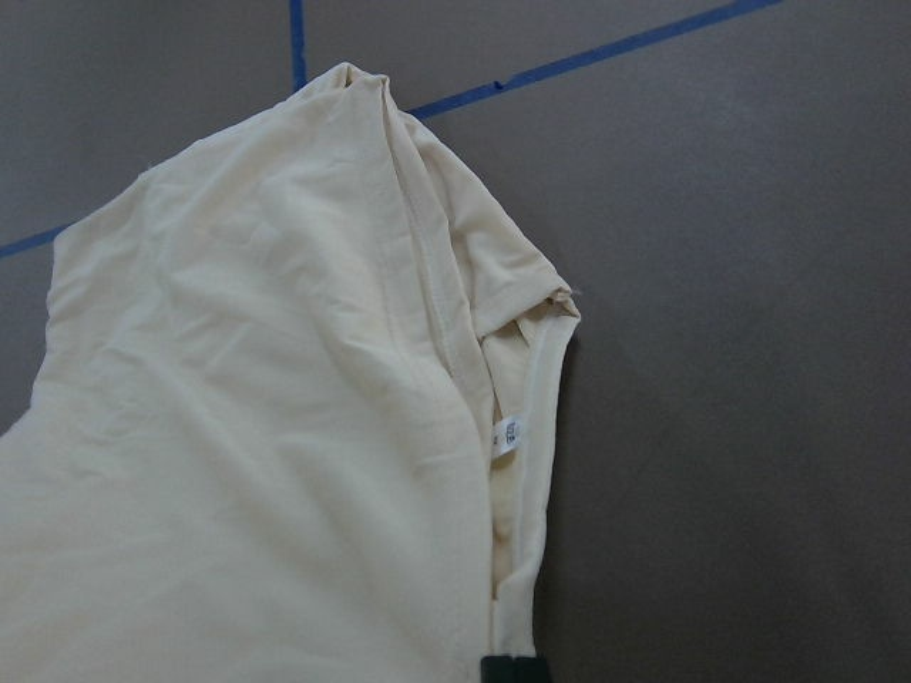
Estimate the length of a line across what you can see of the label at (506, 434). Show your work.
True size ≈ 1.6 cm
Opposite edges: (506, 417), (506, 453)
Size in pixels = 453 - 417 = 36 px
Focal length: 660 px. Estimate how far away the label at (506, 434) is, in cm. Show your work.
Distance = focal length * true size / size in pixels = 660 * 1.6 / 36 = 29.3 cm
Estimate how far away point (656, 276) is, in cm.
31.2
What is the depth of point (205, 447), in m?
0.323
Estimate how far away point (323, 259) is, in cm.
32.9
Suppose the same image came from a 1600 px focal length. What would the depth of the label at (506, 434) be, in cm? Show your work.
Distance = focal length * true size / size in pixels = 1600 * 1.6 / 36 = 71.1 cm
